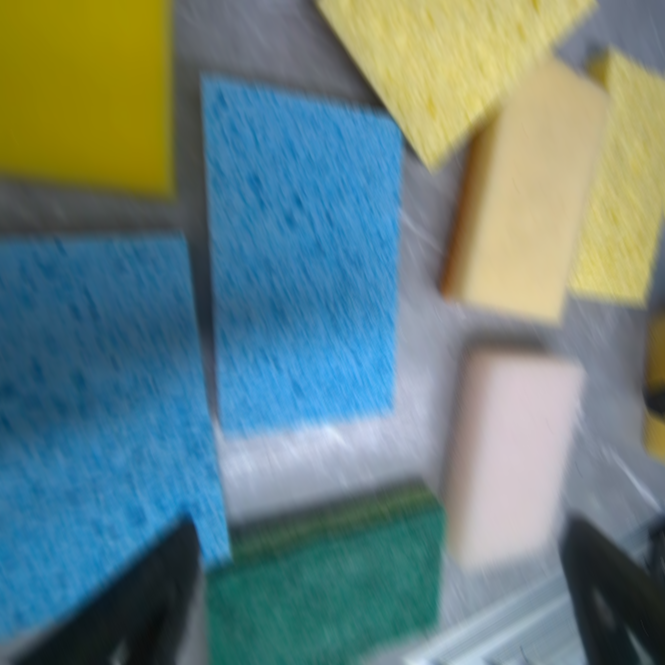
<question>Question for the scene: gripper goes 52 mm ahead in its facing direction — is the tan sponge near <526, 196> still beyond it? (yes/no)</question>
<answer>yes</answer>
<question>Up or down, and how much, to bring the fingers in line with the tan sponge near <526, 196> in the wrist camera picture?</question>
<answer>up 60 mm</answer>
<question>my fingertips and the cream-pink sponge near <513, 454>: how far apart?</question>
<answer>roughly 130 mm</answer>
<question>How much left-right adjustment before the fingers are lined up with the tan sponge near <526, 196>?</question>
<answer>right 72 mm</answer>
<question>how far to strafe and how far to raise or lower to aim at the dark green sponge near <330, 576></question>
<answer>left 22 mm, then down 85 mm</answer>
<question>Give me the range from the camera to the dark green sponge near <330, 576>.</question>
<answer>roughly 171 mm</answer>
